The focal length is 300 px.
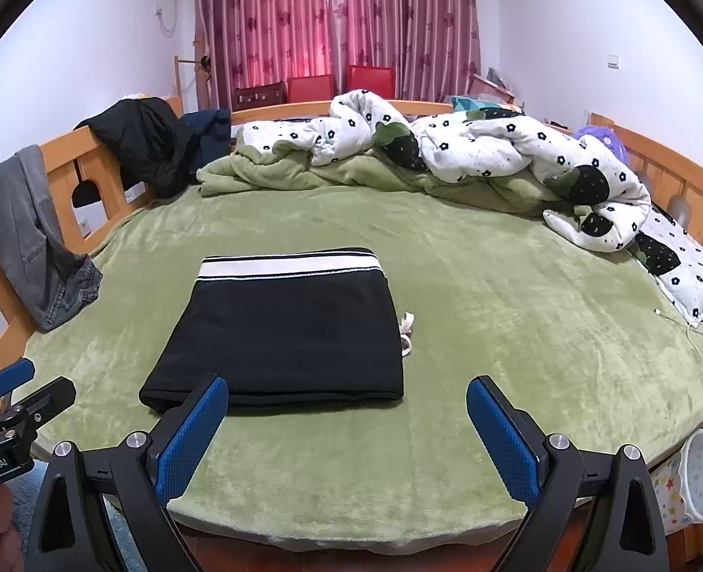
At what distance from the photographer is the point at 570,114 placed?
118.5 cm

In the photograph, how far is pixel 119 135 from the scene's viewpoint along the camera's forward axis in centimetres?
64.4

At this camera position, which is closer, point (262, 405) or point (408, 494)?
point (408, 494)

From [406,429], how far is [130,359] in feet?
1.38

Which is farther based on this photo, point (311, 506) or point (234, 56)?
point (234, 56)

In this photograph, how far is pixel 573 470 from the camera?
0.168ft

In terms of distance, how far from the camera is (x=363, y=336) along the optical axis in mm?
363

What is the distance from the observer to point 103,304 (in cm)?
48.3

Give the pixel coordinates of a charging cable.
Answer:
[701, 337]

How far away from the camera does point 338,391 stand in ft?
1.03

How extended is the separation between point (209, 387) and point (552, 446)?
117mm

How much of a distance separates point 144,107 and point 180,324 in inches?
35.43

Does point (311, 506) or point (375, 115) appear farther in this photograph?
point (375, 115)

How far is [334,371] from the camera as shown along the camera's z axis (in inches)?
12.90

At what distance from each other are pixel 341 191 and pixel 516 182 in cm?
51.2

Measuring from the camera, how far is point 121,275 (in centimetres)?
56.8

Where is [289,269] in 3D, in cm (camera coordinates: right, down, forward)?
(-9.7, -2.6, 46.1)

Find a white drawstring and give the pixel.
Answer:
(406, 332)

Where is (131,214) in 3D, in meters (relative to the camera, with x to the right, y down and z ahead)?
(-0.773, -0.257, 0.822)
